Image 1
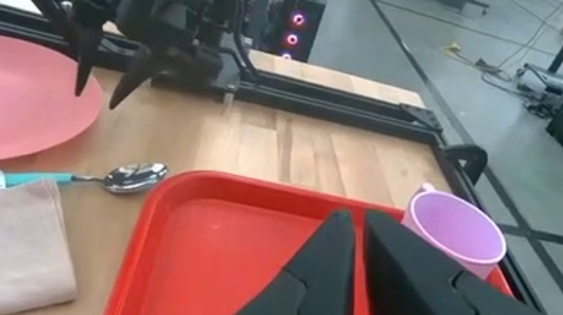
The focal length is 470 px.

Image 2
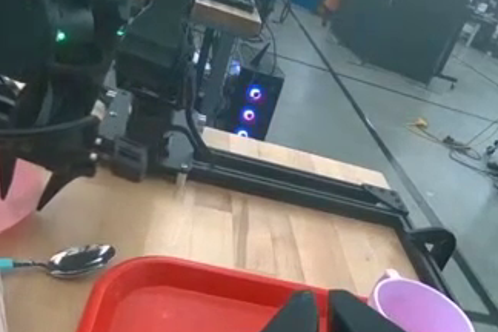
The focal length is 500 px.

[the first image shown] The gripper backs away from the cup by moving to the left.
